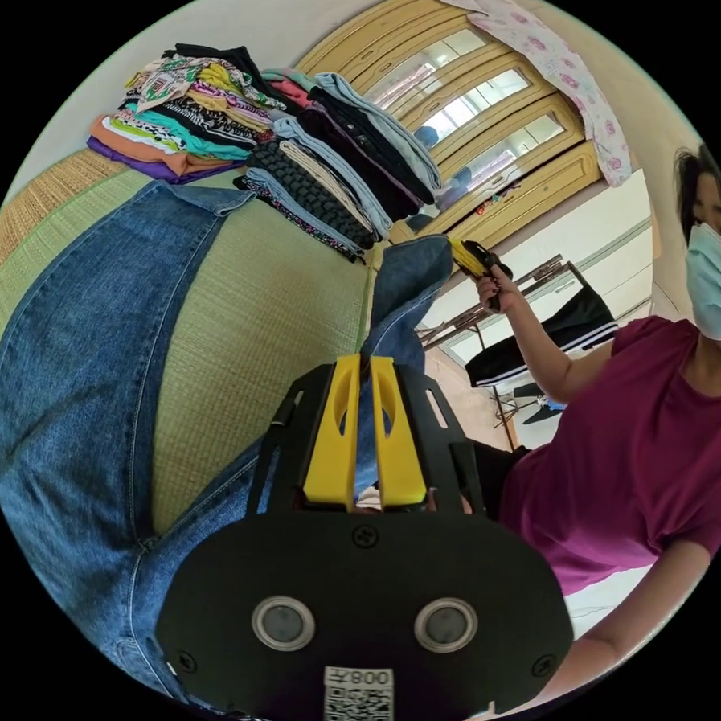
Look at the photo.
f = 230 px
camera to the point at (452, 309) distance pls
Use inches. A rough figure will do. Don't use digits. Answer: Seventy-seven inches.
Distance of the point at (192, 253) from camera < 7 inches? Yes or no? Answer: No.
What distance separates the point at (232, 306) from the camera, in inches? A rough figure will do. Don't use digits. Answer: Fourteen inches.
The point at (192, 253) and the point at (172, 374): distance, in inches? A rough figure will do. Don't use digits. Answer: Nine inches.
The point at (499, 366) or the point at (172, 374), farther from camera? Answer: The point at (499, 366).
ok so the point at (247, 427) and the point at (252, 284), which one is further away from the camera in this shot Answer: The point at (252, 284).
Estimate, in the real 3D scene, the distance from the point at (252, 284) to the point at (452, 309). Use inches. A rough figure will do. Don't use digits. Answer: Seventy-five inches.
